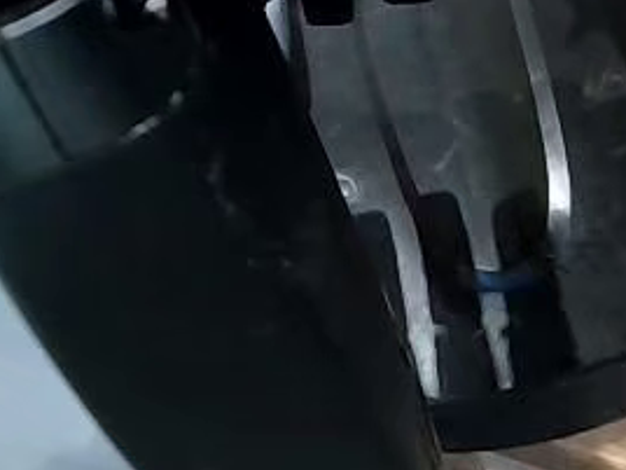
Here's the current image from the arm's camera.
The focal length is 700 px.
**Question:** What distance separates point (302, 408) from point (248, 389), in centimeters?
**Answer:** Point (302, 408) and point (248, 389) sit about 0.6 centimeters from each other.

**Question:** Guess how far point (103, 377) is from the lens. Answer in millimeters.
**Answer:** Point (103, 377) lies at roughly 69 millimeters from the camera.

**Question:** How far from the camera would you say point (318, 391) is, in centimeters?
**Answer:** From where the picture was taken, point (318, 391) is about 7.1 centimeters away.

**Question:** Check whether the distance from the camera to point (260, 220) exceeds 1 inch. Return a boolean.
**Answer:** True

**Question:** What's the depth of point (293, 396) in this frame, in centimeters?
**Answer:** The z-distance from the camera to point (293, 396) is 7.1 centimeters.

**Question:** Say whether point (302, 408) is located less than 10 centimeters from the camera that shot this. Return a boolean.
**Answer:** True

